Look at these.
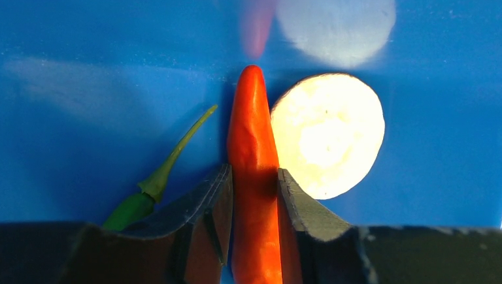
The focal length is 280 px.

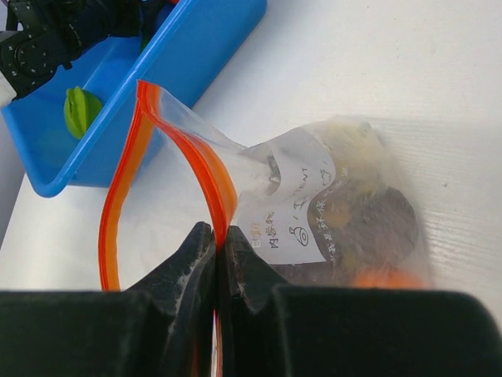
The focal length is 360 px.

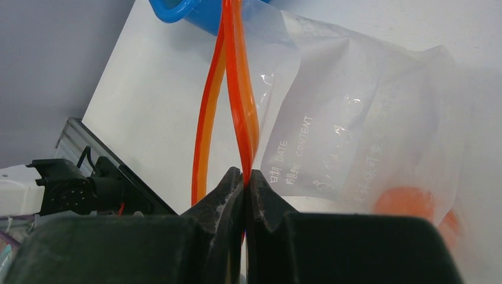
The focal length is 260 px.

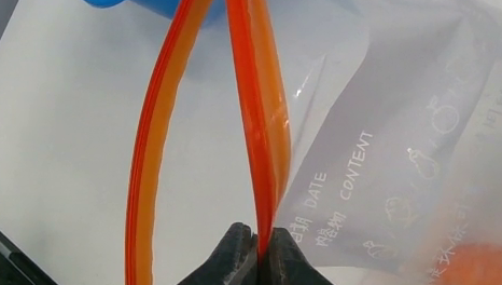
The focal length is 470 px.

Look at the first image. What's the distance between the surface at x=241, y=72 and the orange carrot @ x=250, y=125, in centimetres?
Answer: 2.7 cm.
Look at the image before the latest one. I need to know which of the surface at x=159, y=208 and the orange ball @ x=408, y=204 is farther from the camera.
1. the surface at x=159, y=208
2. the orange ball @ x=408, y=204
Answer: 1
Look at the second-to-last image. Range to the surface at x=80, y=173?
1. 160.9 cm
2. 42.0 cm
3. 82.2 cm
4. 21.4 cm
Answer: 2
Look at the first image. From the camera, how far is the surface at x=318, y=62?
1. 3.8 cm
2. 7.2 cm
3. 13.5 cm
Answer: 3
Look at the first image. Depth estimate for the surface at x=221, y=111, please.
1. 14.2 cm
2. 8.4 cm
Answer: 1
